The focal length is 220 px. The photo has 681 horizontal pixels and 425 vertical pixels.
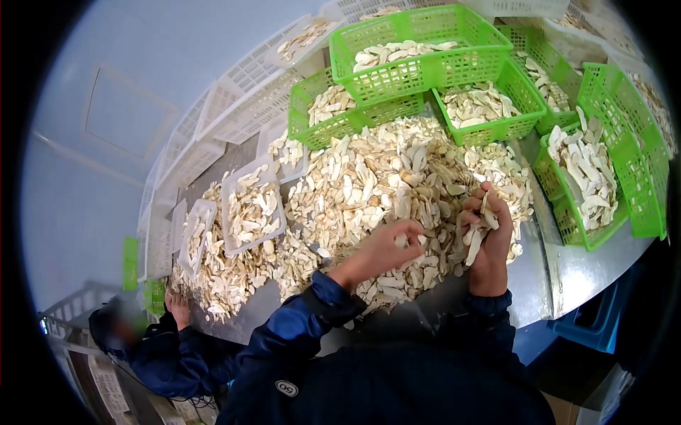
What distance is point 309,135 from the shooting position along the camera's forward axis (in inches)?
19.64

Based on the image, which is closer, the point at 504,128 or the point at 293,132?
the point at 504,128

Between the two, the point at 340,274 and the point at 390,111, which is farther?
the point at 390,111

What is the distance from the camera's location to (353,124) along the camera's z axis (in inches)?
19.62

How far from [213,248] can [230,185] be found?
21.4 cm

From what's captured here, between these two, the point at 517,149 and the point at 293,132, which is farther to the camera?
the point at 293,132

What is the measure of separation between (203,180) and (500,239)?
46.02 inches

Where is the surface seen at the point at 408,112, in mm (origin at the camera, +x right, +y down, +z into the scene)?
(133, -232, 467)

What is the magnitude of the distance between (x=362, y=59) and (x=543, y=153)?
17.74 inches

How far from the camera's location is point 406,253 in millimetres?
307

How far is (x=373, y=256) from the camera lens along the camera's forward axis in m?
0.296

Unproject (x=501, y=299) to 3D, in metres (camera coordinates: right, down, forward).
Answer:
(0.223, 0.134, 0.247)

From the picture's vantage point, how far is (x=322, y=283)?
1.002 ft

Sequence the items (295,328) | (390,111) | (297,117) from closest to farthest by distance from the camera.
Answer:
(295,328) < (390,111) < (297,117)

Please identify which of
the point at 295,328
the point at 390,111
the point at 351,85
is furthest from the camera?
the point at 390,111

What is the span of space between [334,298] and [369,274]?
0.064 meters

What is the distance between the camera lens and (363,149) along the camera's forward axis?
468 millimetres

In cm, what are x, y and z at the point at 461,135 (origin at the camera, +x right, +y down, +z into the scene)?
(20.0, -13.7, 34.7)

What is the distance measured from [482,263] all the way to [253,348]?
0.371 m

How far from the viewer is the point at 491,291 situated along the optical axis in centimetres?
25.9

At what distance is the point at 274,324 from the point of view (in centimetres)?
29.6

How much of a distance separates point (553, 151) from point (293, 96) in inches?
25.14

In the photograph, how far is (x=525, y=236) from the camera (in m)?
0.318
